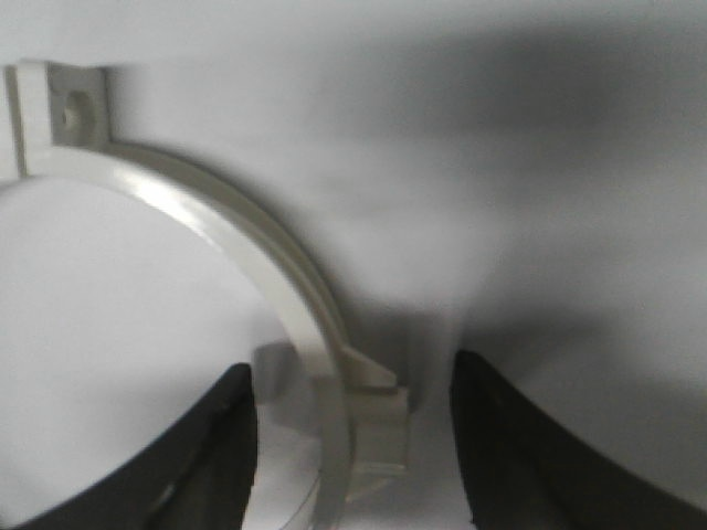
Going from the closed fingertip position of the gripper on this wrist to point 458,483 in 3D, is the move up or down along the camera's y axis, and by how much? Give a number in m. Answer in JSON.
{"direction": "down", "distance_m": 0.023}

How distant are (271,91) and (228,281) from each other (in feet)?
0.14

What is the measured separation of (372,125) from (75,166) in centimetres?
5.9

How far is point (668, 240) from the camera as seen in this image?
0.372 ft

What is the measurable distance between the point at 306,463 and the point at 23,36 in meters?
0.11

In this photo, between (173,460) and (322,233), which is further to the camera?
(322,233)

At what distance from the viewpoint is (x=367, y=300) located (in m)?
0.12

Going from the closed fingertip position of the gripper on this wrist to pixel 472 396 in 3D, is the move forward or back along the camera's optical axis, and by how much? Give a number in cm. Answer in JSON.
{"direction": "back", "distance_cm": 1.7}

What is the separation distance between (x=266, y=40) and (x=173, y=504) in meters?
0.09

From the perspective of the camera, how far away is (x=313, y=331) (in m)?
0.11

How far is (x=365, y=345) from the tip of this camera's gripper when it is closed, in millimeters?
13

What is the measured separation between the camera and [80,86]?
4.30 inches

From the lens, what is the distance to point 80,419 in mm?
136

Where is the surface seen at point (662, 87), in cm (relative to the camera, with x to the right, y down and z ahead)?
(6.1, -3.2, 10.8)

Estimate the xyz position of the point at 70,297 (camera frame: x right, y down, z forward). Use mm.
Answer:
(-66, 11, 130)

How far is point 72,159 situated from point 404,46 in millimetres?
68

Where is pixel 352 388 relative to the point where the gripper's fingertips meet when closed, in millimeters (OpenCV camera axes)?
(-2, -4, -3)

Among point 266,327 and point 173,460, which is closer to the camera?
point 173,460

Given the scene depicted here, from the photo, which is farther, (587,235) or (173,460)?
(587,235)

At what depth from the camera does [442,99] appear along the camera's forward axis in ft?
0.37

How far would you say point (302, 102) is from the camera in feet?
0.38

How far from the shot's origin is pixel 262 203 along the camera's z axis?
12.0 centimetres

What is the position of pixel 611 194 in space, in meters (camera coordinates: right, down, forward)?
(0.054, -0.012, 0.113)

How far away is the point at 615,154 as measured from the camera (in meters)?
0.11
